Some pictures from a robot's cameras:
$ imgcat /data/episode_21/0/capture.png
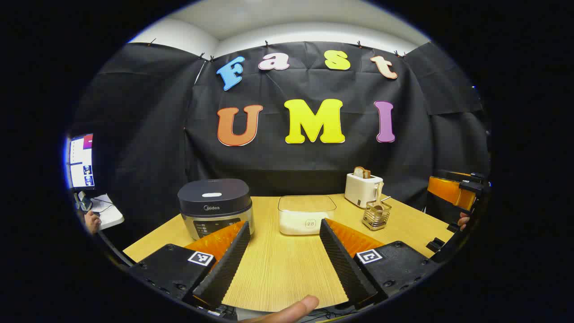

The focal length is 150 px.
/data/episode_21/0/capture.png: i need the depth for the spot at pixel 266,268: From the look of it, the spot at pixel 266,268 is 9.3 in from the camera.
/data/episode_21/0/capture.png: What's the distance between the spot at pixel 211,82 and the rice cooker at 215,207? Between the spot at pixel 211,82 and the rice cooker at 215,207, the distance is 42.8 in.
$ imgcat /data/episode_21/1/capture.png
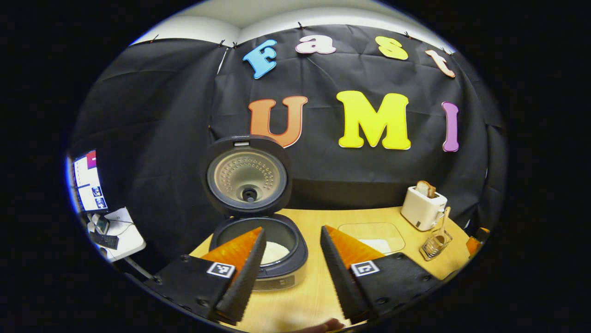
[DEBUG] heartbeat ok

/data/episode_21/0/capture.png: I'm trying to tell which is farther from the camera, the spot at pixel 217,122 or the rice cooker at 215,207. Of the spot at pixel 217,122 and the rice cooker at 215,207, the one with the larger depth is the spot at pixel 217,122.
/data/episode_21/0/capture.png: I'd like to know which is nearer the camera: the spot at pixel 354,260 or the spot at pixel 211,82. Measured from the camera, the closer of the spot at pixel 354,260 and the spot at pixel 211,82 is the spot at pixel 354,260.
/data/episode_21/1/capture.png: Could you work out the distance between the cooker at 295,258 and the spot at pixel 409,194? The 3D distance between the cooker at 295,258 and the spot at pixel 409,194 comes to 22.8 in.
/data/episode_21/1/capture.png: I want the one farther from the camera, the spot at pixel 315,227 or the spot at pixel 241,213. Looking at the spot at pixel 315,227 and the spot at pixel 241,213, the one further back is the spot at pixel 315,227.
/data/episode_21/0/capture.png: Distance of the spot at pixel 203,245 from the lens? From where the picture was taken, the spot at pixel 203,245 is about 3.2 in away.
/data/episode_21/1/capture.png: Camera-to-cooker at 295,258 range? The cooker at 295,258 lies at roughly 9.0 in from the camera.
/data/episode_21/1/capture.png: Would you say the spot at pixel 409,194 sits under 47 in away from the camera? yes
